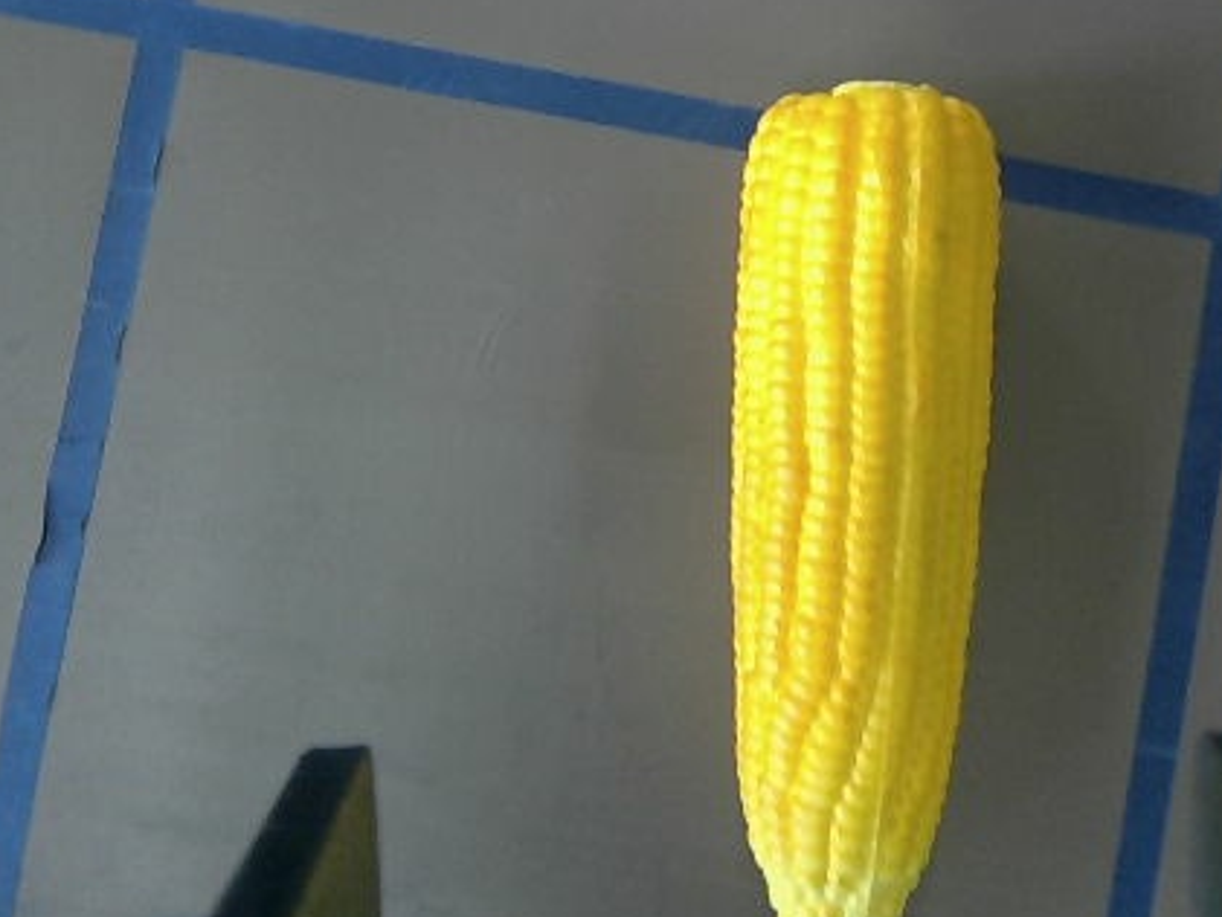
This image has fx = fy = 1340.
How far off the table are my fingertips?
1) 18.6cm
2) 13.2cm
2
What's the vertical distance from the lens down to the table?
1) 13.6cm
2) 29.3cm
2
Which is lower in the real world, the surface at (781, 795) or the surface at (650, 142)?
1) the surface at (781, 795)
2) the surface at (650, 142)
2
